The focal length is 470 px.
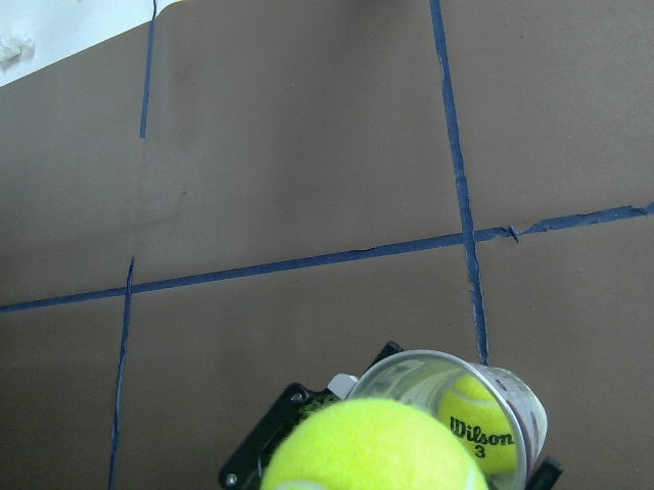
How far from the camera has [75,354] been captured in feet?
1.902

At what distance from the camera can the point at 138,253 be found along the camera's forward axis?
580mm

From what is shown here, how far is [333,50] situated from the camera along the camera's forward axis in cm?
53.5

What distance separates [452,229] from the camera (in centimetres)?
42.6

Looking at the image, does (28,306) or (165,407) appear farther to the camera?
(28,306)

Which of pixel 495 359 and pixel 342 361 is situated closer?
pixel 495 359

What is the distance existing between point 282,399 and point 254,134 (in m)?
0.382

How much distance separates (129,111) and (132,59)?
8.8 centimetres

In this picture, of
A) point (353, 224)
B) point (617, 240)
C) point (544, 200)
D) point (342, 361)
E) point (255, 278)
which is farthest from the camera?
point (255, 278)

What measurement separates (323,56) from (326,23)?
0.044 m

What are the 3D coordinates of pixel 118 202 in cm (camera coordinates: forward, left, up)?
(61.9, 27.5, 5.4)

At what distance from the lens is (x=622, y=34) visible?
0.407 m

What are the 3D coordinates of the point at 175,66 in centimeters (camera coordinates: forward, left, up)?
(64.2, 20.8, 24.0)

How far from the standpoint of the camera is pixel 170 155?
601mm

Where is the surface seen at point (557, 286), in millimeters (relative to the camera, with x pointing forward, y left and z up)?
(378, -183, -34)

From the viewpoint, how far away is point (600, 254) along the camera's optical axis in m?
0.371

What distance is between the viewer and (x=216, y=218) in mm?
543

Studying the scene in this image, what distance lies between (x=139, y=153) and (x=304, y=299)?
326 millimetres

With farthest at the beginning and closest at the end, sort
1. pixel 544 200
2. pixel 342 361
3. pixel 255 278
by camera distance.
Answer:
pixel 255 278
pixel 342 361
pixel 544 200

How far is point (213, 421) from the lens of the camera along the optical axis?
477mm

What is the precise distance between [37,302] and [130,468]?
0.903 ft

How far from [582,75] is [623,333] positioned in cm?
22.3

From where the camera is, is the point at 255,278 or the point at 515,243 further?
the point at 255,278
